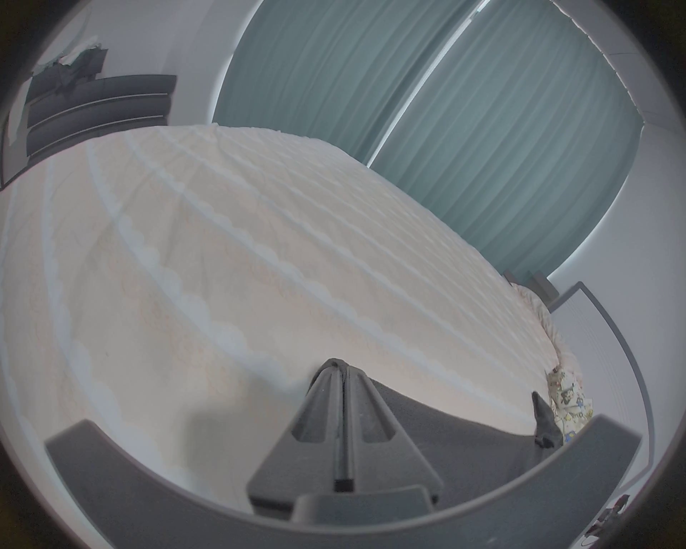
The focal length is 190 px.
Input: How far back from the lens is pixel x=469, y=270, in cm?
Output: 50.9 cm
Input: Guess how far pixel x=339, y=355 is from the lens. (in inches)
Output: 5.1 in
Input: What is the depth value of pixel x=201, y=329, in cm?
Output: 9.2 cm
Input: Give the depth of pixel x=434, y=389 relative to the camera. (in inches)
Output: 5.7 in
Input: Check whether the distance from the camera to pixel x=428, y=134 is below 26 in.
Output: no
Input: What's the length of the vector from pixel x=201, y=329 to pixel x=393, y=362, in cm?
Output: 14.4 cm
